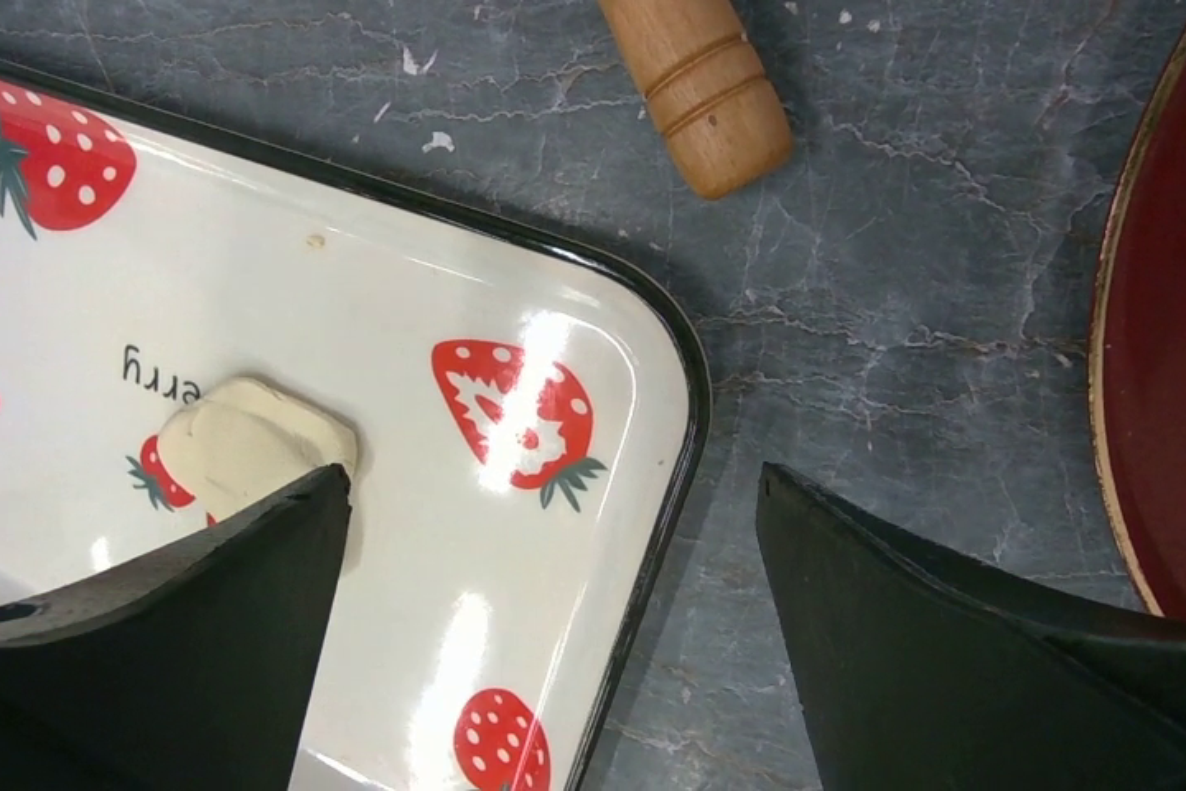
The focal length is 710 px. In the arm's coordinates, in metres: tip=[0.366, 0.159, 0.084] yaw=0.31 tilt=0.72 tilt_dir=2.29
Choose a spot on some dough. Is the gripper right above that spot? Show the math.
Dough: at (249, 437)
Where the gripper would land: (633, 403)
Gap right in the image ≈ -0.146 m
Gap up in the image ≈ -0.024 m
Image right, in the arm's axes = (cos(yaw), sin(yaw)) = (cos(0.31), sin(0.31)) = (0.952, 0.305)
Image up, in the arm's axes = (-sin(yaw), cos(yaw)) = (-0.305, 0.952)
Move = gap right · image right + gap up · image up = -0.146 · (0.952, 0.305) + (-0.024) · (-0.305, 0.952) = (-0.132, -0.067) m
New position = tip + move = (0.366, 0.159) + (-0.132, -0.067) = (0.234, 0.092) m
Distance to move = √((-0.132)² + (-0.067)²) = 0.148 m
Lined up (within 0.02 m)? 0.148 ≥ 0.02, so no
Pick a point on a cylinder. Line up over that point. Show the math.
Cylinder: at (694, 66)
Where the gripper would land: (633, 403)
Gap right in the image ≈ 0.020 m
Gap up in the image ≈ 0.087 m
Image right, in the arm's axes = (cos(yaw), sin(yaw)) = (cos(0.31), sin(0.31)) = (0.952, 0.305)
Image up, in the arm's axes = (-sin(yaw), cos(yaw)) = (-0.305, 0.952)
Move = gap right · image right + gap up · image up = 0.020 · (0.952, 0.305) + 0.087 · (-0.305, 0.952) = (-0.007, 0.089) m
New position = tip + move = (0.366, 0.159) + (-0.007, 0.089) = (0.359, 0.248) m
Distance to move = √((-0.007)² + 0.089²) = 0.089 m
Lined up already (within 0.02 m)? 0.089 ≥ 0.02, so no
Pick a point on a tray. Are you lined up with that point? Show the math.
Tray: at (132, 256)
Where the gripper would land: (633, 403)
Gap right in the image ≈ -0.200 m
Gap up in the image ≈ 0.042 m
Image right, in the arm's axes = (cos(yaw), sin(yaw)) = (cos(0.31), sin(0.31)) = (0.952, 0.305)
Image up, in the arm's axes = (-sin(yaw), cos(yaw)) = (-0.305, 0.952)
Move = gap right · image right + gap up · image up = -0.200 · (0.952, 0.305) + 0.042 · (-0.305, 0.952) = (-0.203, -0.021) m
New position = tip + move = (0.366, 0.159) + (-0.203, -0.021) = (0.163, 0.138) m
Distance to move = √((-0.203)² + (-0.021)²) = 0.204 m
Lined up (within 0.02 m)? 0.204 ≥ 0.02, so no
